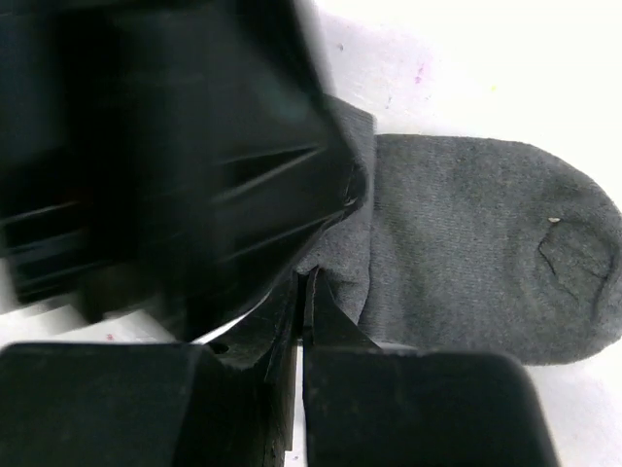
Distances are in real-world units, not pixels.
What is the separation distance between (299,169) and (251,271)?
28mm

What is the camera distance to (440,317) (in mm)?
156

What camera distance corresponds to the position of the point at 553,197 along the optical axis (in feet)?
0.492

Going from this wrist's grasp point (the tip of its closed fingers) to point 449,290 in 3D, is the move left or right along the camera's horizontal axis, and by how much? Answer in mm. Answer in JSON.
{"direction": "right", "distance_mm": 58}

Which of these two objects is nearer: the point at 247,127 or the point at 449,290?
the point at 247,127

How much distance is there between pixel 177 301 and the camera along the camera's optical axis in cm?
6.8

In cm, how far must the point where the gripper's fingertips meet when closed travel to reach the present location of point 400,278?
4.1

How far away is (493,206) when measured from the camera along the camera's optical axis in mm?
155

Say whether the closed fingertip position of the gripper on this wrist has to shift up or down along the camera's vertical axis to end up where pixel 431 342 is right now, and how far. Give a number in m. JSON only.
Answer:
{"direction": "down", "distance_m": 0.028}

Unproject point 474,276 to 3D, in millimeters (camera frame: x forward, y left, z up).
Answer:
(154, -63, -18)

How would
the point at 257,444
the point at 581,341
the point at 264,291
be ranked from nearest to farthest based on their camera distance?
the point at 257,444 → the point at 264,291 → the point at 581,341

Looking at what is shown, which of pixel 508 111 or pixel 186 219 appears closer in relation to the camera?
pixel 186 219

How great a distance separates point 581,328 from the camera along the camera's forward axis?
14.7 centimetres

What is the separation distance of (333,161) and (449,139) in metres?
0.074

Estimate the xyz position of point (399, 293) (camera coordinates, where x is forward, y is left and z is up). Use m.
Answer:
(0.159, -0.034, -0.026)

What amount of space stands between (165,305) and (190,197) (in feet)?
0.068

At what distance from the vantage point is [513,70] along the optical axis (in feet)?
0.532

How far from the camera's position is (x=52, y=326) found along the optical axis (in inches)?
6.79

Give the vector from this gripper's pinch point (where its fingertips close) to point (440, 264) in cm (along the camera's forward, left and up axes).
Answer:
(0.6, -5.5, 0.5)

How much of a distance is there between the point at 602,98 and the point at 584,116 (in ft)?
0.034

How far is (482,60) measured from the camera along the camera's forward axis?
0.536 ft

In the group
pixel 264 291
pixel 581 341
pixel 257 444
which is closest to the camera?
pixel 257 444

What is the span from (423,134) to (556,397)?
12.2cm

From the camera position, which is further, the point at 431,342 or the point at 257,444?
the point at 431,342

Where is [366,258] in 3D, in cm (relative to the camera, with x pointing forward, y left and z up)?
(15.5, -1.9, -1.1)

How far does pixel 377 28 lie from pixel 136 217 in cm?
14.6

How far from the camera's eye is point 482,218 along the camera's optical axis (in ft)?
0.510
